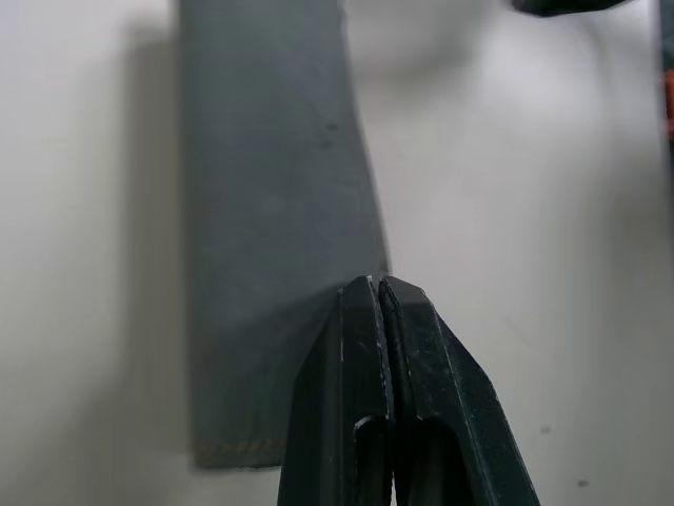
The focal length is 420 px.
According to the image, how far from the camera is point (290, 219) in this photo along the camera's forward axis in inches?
4.14

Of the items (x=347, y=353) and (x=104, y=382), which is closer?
(x=347, y=353)

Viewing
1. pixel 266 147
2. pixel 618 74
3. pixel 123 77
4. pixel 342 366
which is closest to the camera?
pixel 342 366

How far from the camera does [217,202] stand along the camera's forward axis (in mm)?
104

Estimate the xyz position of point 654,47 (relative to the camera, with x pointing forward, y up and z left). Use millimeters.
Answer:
(284, 144, -219)

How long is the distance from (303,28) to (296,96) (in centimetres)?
2.9

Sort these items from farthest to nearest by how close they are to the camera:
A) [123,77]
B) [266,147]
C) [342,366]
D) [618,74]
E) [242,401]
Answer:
1. [618,74]
2. [123,77]
3. [266,147]
4. [242,401]
5. [342,366]

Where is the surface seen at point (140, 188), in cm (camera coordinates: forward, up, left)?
(13.6, 2.2, 6.5)

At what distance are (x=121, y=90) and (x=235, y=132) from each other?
6.3 cm

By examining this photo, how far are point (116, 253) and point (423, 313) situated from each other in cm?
10.0

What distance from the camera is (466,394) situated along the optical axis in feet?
0.200

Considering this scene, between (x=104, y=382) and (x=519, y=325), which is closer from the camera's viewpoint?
(x=104, y=382)

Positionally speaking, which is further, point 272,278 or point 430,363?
point 272,278

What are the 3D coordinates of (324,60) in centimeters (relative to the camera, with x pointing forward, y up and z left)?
(13.3, 6.3, 0.4)

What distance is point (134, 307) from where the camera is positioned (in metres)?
0.123

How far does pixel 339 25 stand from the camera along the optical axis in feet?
0.470

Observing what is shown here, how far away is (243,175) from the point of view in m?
0.108

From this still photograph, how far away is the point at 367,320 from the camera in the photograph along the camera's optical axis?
0.072 meters

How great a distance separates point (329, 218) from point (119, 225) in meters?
0.070

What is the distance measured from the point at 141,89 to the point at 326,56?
0.223ft

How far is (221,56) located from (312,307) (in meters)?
0.080

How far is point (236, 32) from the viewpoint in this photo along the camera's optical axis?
4.93 inches

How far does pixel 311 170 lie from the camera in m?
0.113
